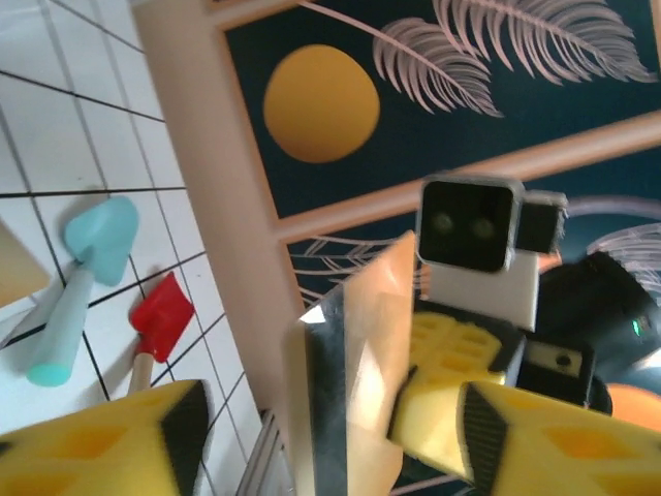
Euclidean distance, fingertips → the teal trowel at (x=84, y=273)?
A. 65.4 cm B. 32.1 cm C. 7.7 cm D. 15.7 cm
B
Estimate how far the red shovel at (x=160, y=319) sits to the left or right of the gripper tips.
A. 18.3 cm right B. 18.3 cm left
B
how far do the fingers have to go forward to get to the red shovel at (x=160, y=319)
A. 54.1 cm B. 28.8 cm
B
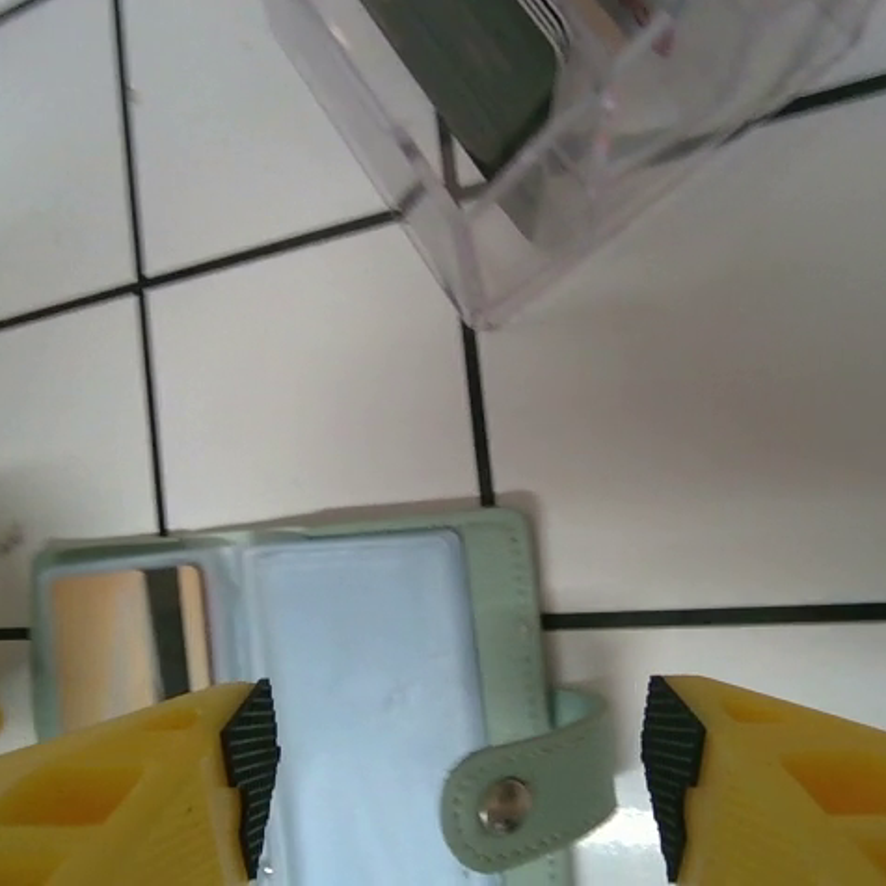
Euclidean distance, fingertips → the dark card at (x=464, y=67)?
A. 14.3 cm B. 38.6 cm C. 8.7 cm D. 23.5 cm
A
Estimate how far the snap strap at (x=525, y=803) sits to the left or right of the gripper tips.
1.3 cm right
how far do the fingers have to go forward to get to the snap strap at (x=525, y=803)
2.2 cm
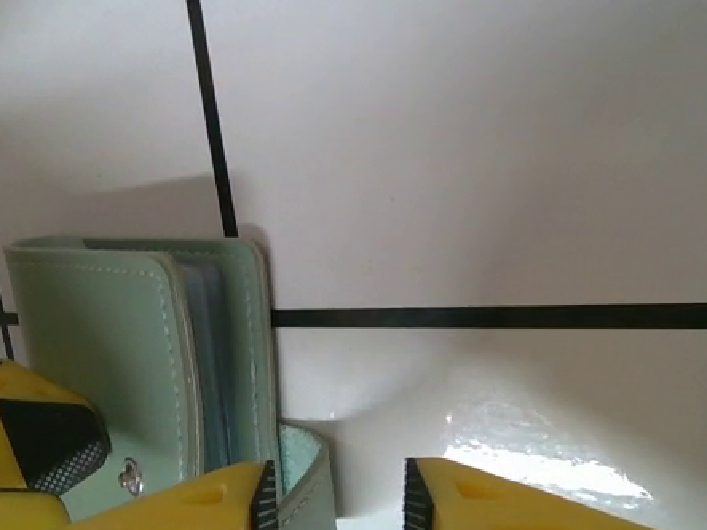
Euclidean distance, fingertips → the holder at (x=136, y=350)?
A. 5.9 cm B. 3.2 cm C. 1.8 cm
A
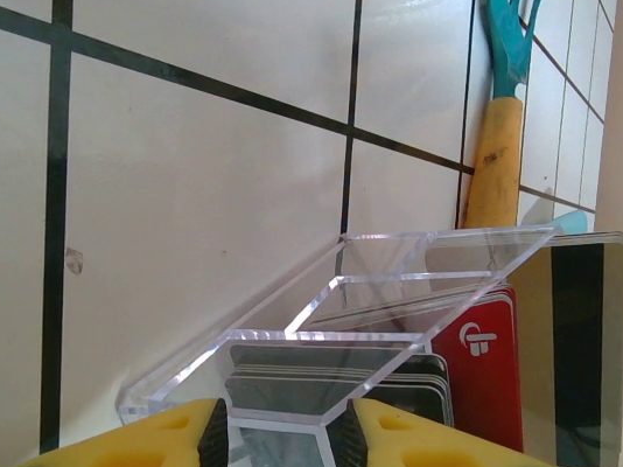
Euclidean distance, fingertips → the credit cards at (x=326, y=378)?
1.5 cm
